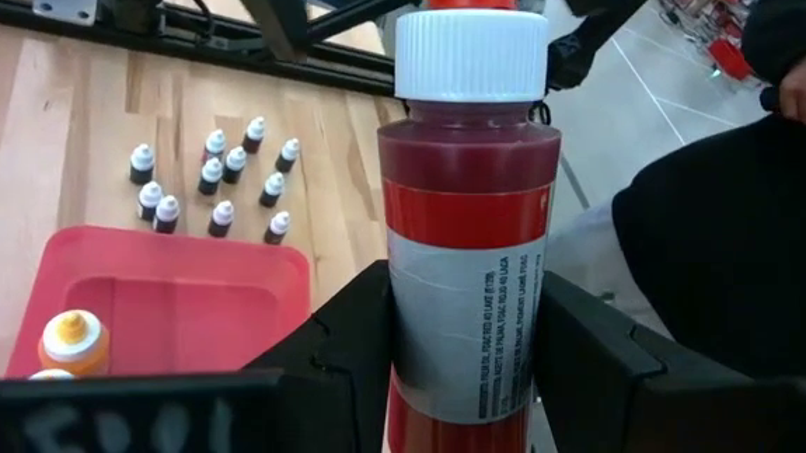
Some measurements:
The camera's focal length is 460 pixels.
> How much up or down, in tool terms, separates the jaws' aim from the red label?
1.1 inches up.
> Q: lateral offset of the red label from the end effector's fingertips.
0.2 inches to the left.
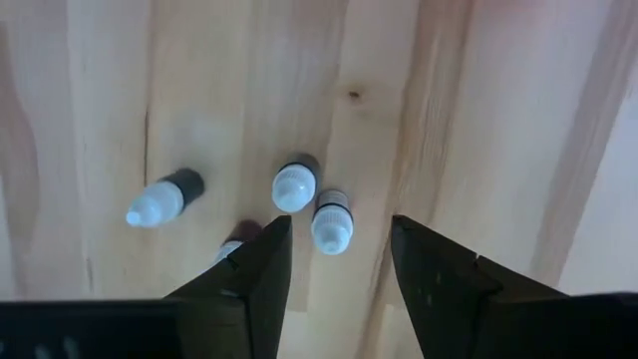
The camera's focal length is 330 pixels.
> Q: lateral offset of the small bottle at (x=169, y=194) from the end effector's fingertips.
2.9 inches to the left.
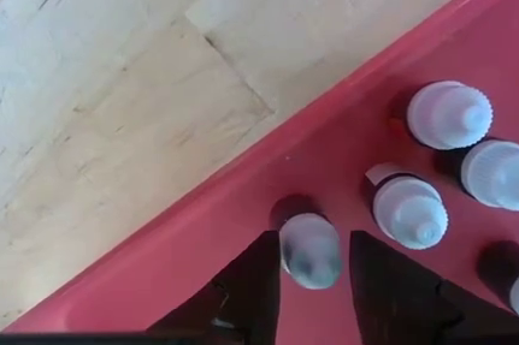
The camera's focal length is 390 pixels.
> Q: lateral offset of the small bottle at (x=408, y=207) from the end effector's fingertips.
0.8 inches to the right.
